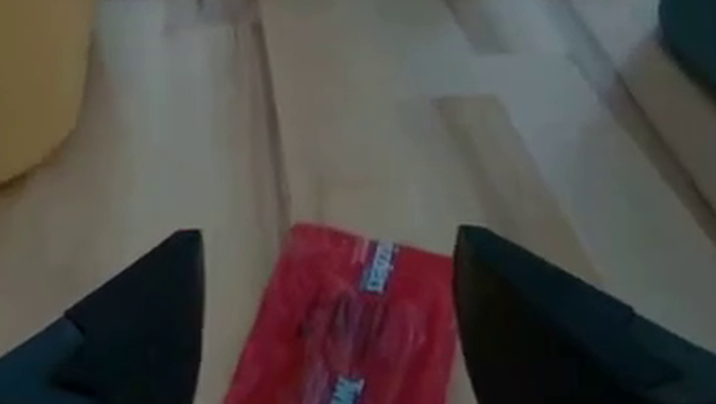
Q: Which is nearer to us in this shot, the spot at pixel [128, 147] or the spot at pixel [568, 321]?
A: The spot at pixel [568, 321].
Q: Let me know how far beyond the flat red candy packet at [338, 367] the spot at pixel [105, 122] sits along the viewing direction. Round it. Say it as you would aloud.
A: Six centimetres.
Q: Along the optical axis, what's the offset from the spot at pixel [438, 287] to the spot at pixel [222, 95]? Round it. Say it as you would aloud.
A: Six centimetres.
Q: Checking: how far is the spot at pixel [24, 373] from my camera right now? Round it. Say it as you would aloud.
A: Six centimetres.
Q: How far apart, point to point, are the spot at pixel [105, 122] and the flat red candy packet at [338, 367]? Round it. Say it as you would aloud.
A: Thirteen centimetres.
